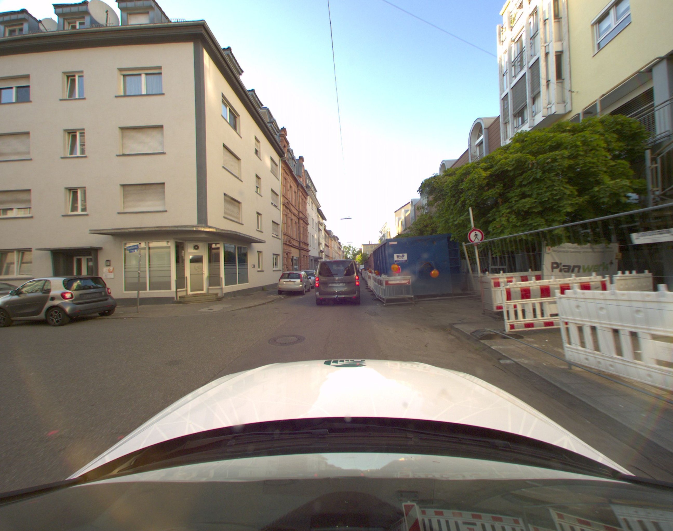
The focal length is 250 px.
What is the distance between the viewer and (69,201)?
39.9ft

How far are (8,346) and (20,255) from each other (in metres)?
11.2

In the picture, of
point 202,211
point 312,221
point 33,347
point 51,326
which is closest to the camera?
point 33,347

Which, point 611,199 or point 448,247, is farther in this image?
point 448,247

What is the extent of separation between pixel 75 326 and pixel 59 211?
8279 mm

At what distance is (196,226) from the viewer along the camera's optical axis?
11.6m

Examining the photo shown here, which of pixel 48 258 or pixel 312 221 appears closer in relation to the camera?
pixel 48 258

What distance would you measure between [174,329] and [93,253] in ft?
29.7

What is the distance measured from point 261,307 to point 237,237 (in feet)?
18.9

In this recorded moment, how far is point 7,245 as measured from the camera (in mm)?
12064

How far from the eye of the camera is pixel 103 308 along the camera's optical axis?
8.82 metres

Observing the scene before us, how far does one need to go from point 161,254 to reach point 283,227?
1305 cm

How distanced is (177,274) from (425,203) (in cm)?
1201

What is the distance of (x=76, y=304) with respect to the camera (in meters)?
8.08

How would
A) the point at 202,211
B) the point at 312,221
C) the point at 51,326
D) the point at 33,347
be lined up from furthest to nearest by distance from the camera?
the point at 312,221, the point at 202,211, the point at 51,326, the point at 33,347

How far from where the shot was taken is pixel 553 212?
5766mm

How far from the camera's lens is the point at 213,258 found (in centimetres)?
1722

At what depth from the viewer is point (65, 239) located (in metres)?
12.0

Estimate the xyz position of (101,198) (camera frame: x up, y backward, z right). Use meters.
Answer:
(3.02, -11.85, -11.26)

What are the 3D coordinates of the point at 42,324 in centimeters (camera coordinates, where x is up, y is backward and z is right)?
(-191, -804, -953)

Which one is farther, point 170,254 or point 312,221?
point 312,221

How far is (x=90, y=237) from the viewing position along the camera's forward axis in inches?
467

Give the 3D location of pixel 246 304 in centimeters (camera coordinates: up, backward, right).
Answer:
(-180, -1147, -433)
